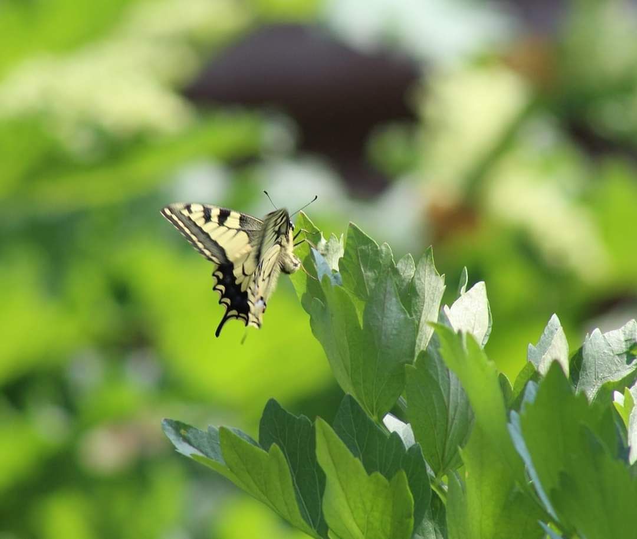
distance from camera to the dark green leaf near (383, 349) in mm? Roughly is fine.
373 millimeters

